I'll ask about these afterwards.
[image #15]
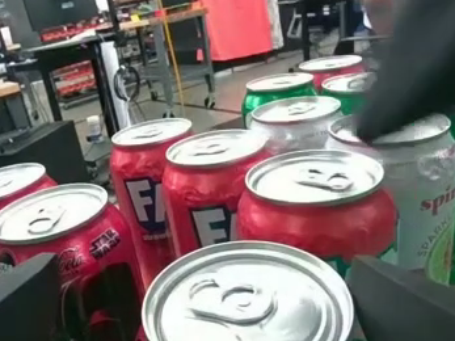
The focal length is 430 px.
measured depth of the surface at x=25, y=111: 260 centimeters
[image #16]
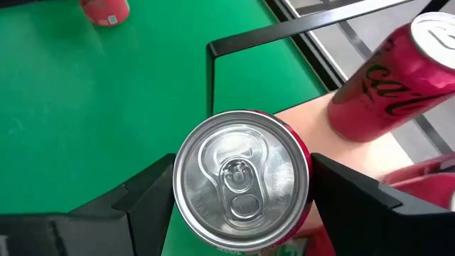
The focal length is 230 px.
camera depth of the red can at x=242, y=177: 9 centimeters
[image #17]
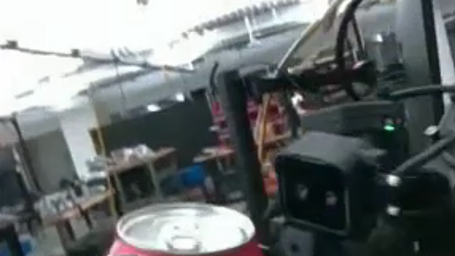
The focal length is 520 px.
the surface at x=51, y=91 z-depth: 497 centimeters
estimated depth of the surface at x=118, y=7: 454 centimeters
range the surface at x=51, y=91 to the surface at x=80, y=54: 43 centimeters
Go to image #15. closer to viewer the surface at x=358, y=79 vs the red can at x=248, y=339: the red can at x=248, y=339
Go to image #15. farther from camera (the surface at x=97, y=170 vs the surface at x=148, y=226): the surface at x=97, y=170
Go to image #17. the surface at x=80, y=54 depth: 500 centimeters
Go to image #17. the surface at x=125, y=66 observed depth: 501 centimeters
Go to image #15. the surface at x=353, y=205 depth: 16 centimeters
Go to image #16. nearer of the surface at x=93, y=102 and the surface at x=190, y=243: the surface at x=190, y=243
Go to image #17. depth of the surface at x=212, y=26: 484 centimeters
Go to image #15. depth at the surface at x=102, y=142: 343 centimeters
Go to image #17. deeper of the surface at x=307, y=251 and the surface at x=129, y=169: the surface at x=129, y=169
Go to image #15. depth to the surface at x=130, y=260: 18 centimeters
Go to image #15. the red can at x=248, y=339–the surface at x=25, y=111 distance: 285 centimeters
